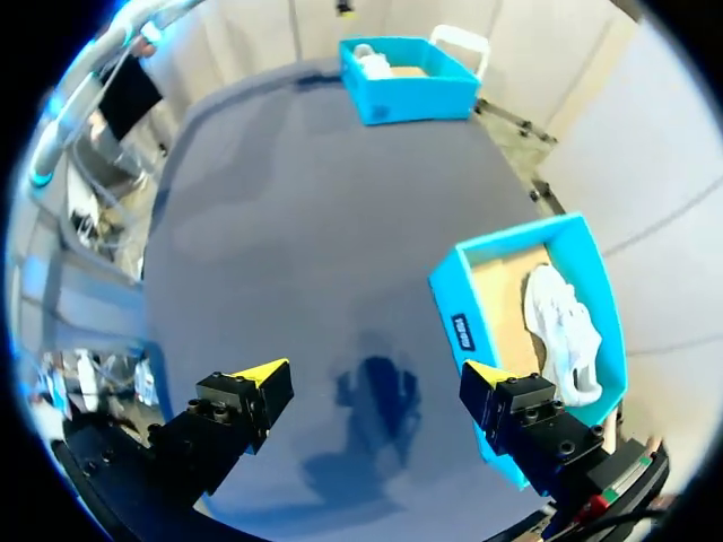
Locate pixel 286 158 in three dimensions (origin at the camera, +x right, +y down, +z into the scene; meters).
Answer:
(-0.209, -0.275, 0.471)

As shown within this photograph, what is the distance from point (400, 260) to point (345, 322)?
0.143 meters

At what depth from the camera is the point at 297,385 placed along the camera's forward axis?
35.0 cm

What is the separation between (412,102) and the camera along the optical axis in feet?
1.495

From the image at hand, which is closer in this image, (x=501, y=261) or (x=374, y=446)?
(x=374, y=446)

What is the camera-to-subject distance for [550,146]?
1651 millimetres

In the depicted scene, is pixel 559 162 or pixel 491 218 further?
pixel 559 162

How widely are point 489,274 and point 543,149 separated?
2215mm

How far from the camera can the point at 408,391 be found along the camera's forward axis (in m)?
0.356

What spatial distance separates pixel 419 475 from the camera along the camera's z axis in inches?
12.22

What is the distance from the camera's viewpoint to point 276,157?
18.56 inches

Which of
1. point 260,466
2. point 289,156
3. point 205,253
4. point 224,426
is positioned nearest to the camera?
point 224,426

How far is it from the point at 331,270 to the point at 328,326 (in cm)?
9.7

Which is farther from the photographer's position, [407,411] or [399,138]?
[399,138]

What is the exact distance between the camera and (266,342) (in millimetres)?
366

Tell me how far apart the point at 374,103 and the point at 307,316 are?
1.578 feet

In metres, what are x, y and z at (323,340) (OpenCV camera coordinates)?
(-0.087, 0.102, 0.373)

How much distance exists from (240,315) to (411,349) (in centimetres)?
30.8

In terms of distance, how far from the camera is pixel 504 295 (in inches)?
15.72

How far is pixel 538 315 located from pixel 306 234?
45.0 cm

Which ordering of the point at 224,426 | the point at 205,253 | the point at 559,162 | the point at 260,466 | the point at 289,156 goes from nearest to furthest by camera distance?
the point at 224,426
the point at 260,466
the point at 205,253
the point at 289,156
the point at 559,162

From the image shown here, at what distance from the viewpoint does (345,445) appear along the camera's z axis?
325 mm

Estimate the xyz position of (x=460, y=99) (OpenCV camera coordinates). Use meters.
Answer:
(0.216, -0.463, 0.463)
